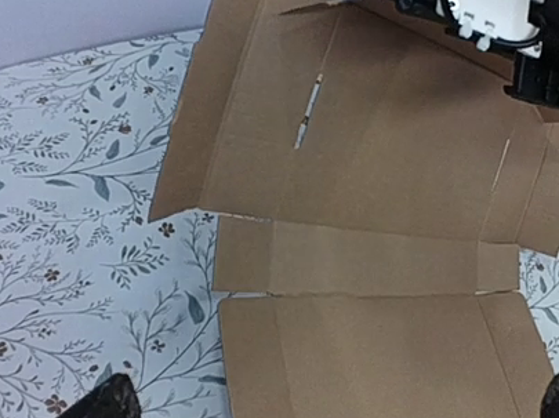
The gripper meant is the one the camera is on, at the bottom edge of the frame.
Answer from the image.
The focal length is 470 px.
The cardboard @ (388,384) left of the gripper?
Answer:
no
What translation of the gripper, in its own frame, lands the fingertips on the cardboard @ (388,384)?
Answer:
43 mm right, 257 mm down, 213 mm forward
